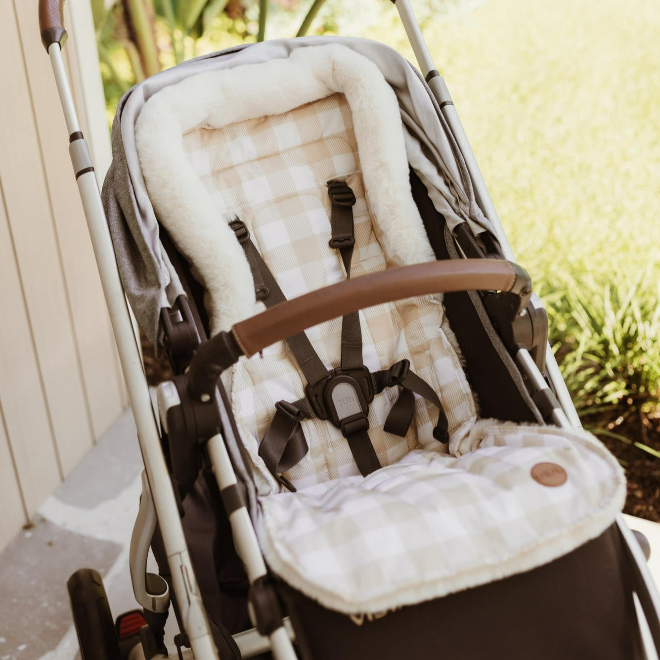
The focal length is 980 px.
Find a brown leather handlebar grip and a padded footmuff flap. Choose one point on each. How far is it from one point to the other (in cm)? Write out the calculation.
Brown leather handlebar grip: pixel (372, 293), depth ≈ 96.5 cm
Padded footmuff flap: pixel (442, 519), depth ≈ 99.5 cm
Difference in the image plane ≈ 24.0 cm
Depth difference = 99.5 - 96.5 = 3.0 cm
Distance = √(difference in the image plane² + depth difference²) = √(24.0² + 3.0²) = 24.2 cm
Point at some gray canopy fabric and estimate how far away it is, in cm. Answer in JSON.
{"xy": [137, 206], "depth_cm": 117.4}
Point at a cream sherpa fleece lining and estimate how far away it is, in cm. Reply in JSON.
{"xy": [259, 102], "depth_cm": 128.6}
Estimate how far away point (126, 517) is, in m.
1.672
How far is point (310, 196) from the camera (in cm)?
134.6
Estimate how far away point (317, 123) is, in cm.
134.3
